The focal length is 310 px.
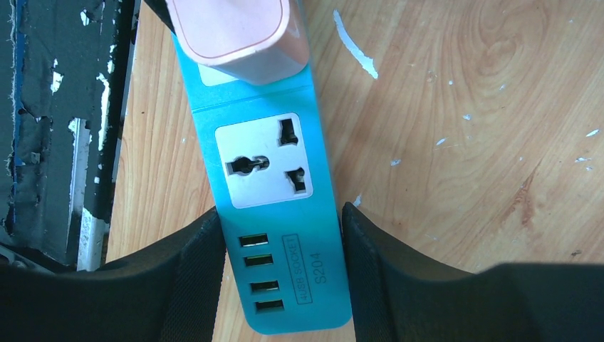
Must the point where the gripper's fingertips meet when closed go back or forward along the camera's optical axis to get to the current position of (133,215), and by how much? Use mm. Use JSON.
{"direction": "forward", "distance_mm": 40}

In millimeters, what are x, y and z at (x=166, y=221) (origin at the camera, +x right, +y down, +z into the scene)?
(-80, 31, 183)

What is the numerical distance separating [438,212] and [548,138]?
5.2cm

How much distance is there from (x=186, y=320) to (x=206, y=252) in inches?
0.89

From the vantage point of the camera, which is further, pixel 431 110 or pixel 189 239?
pixel 431 110

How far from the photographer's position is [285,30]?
6.8 cm

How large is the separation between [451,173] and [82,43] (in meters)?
0.204

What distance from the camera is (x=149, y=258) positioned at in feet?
0.263

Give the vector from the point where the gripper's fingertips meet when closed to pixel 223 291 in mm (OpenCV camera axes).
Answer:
(-40, 55, 36)

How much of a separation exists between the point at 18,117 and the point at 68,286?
0.210m

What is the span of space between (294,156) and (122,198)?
0.131 metres

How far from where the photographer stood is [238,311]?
0.609 ft

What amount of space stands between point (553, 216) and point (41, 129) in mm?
281

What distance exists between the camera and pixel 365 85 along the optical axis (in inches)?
5.35

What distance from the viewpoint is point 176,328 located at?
0.080 meters

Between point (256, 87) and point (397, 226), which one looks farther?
point (397, 226)

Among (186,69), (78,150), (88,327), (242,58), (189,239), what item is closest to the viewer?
(88,327)

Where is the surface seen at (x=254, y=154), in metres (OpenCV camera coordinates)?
(-0.017, -0.005, 0.119)

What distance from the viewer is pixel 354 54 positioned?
0.134 meters

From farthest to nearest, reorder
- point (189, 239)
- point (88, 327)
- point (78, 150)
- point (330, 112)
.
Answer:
point (78, 150) > point (330, 112) > point (189, 239) > point (88, 327)

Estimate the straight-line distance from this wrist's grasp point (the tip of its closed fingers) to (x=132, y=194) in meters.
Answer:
0.102

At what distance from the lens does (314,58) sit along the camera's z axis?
0.139m

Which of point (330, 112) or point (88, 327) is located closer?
point (88, 327)

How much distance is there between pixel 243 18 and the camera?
0.222 ft

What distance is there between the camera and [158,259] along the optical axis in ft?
0.260

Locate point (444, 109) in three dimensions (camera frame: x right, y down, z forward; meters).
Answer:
(0.062, -0.025, 0.130)

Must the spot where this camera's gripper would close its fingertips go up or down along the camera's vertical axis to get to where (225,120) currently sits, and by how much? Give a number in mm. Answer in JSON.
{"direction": "up", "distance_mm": 38}
